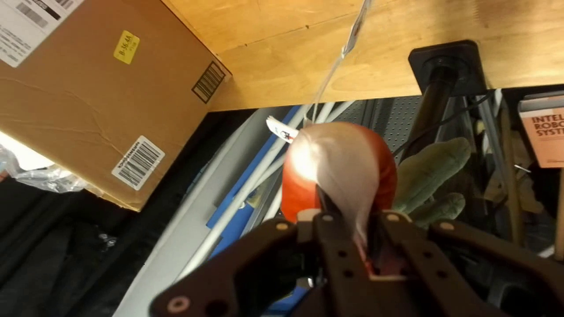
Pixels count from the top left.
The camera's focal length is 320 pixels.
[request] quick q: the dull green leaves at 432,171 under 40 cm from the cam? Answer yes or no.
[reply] yes
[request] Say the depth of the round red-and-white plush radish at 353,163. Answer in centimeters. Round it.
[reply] Roughly 15 cm from the viewpoint.
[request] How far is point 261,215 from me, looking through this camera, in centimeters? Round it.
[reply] Roughly 136 cm from the viewpoint.
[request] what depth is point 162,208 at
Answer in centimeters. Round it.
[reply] 97 cm.
